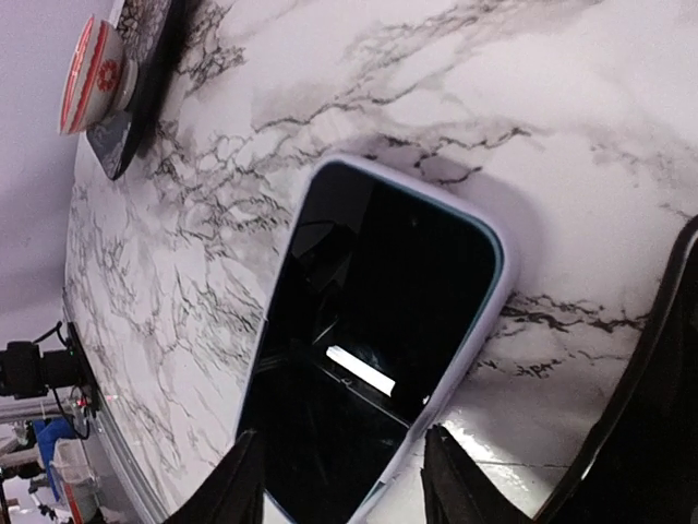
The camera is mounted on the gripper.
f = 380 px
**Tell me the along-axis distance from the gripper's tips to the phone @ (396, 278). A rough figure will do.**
Around 3 cm to go.

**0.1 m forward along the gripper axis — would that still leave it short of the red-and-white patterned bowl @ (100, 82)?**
Yep.

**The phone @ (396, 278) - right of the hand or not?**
Yep.

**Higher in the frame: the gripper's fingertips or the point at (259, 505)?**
In the frame, the gripper's fingertips appear higher than the point at (259, 505).

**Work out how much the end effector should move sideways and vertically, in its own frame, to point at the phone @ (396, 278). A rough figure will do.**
Shift 1 cm right and 4 cm up.

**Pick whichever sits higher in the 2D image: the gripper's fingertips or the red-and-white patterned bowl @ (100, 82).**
The red-and-white patterned bowl @ (100, 82) is higher in the 2D image.

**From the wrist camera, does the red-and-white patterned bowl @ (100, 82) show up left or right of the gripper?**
Left, I think.

